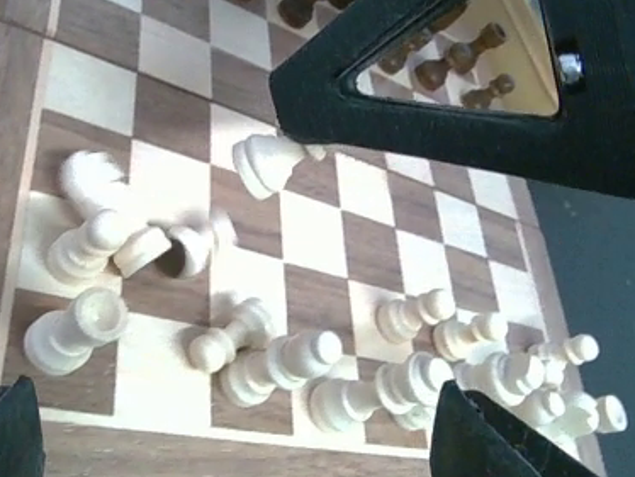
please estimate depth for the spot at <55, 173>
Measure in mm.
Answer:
189 mm.
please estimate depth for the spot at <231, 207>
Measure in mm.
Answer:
231 mm.
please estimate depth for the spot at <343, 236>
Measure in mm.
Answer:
263 mm.
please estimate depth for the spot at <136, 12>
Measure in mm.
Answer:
237 mm.
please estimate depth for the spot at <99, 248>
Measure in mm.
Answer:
166 mm.
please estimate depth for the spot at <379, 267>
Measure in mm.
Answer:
271 mm.
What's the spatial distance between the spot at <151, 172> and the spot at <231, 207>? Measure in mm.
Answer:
32 mm.
